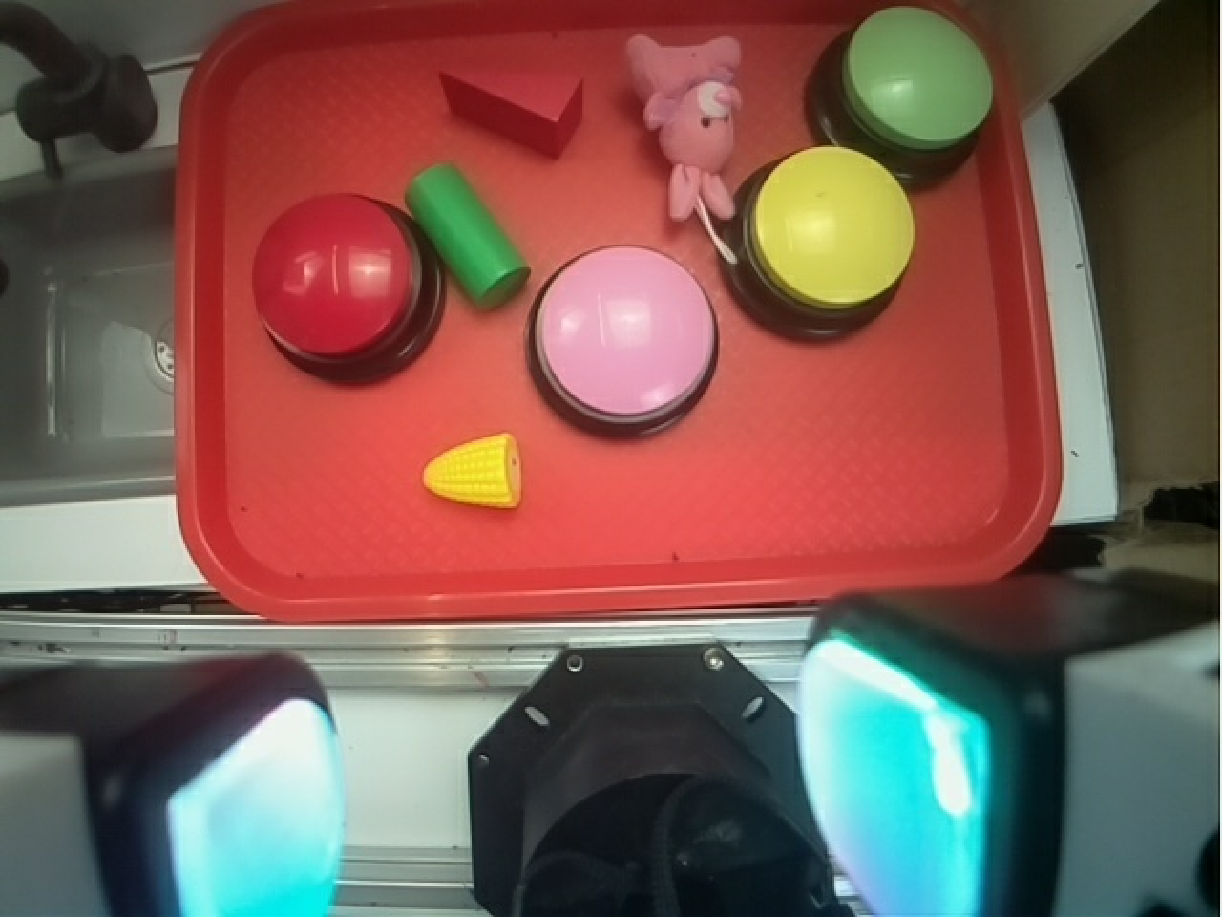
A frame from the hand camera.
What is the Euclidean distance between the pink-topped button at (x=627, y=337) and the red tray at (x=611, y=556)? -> 101 mm
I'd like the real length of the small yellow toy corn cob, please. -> 44 mm
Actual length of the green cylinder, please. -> 65 mm
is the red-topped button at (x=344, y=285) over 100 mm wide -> no
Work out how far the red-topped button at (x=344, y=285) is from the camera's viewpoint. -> 263 mm
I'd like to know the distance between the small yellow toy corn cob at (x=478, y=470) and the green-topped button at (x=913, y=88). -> 262 mm
